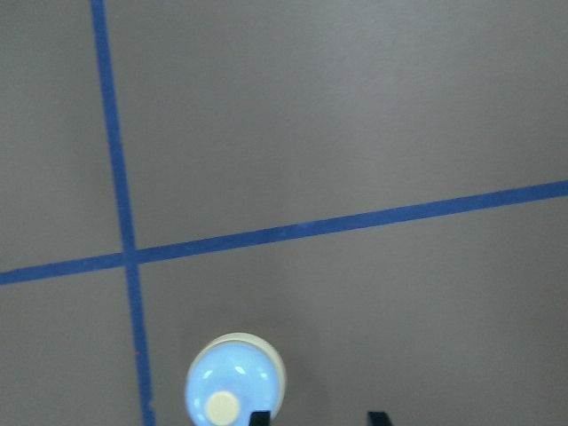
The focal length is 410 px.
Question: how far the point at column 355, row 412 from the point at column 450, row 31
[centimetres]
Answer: Straight line: 28.5cm.

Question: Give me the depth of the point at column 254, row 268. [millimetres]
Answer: 304mm from the camera.

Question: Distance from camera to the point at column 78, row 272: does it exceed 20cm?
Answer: Yes.

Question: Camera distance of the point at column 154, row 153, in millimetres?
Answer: It's roughly 310mm from the lens.

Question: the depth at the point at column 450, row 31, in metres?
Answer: It's about 0.296m away.

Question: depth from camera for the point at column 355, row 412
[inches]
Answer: It's about 11.7in away.

